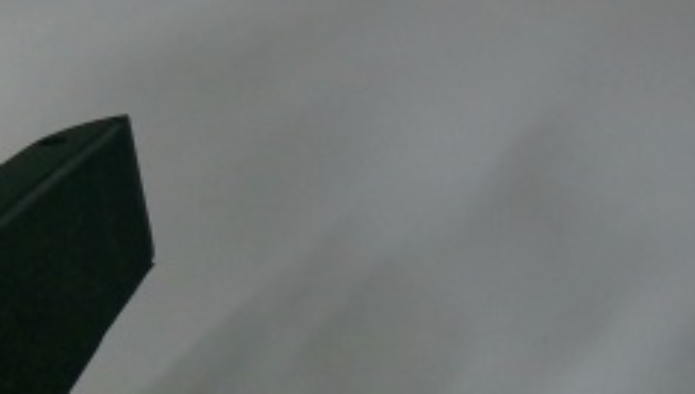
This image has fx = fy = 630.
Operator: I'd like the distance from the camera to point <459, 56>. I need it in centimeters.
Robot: approximately 16.8 cm
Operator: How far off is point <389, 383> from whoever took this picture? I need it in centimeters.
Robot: approximately 13.2 cm
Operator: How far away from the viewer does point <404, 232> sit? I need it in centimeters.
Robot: approximately 14.6 cm
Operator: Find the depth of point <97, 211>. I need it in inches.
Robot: approximately 3.3 in
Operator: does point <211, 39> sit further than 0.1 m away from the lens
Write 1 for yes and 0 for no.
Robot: 1
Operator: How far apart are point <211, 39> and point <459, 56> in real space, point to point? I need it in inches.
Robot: approximately 2.6 in
